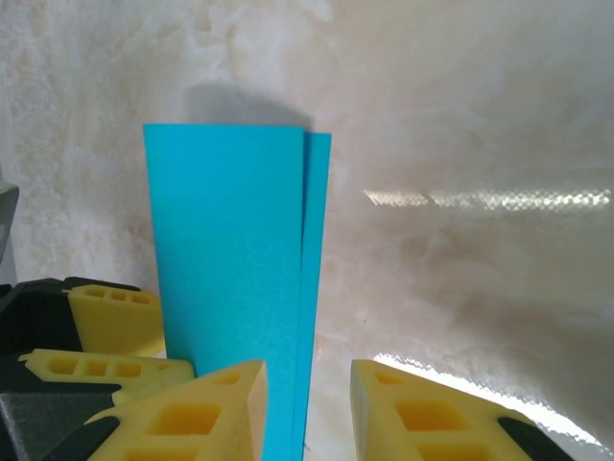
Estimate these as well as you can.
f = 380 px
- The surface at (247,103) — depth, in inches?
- 6.1 in.
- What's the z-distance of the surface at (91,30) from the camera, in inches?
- 10.2 in.
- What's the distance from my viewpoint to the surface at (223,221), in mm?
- 141 mm.
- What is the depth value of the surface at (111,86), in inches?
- 9.7 in.
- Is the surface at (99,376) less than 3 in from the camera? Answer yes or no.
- No.
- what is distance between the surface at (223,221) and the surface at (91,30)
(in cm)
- 21.6 cm.
